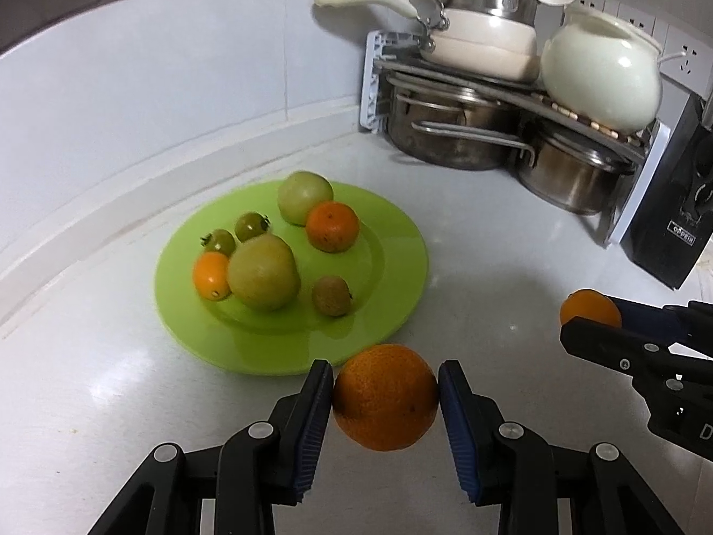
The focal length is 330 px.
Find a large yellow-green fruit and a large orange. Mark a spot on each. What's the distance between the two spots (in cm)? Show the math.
Large yellow-green fruit: pixel (261, 267), depth ≈ 19.6 cm
Large orange: pixel (384, 396), depth ≈ 10.5 cm
Offset across the image ≈ 9.0 cm
Depth offset = 19.6 − 10.5 = 9.1 cm
Straight-line distance = √(offset across the image² + depth offset²) = √(9.0² + 9.1²) = 12.8 cm
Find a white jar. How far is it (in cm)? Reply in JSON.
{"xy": [599, 63], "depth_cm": 22.5}
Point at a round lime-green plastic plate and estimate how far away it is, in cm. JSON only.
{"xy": [384, 270], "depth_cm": 25.5}
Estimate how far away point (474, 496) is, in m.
0.064
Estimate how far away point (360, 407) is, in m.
0.104
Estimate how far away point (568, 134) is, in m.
0.339
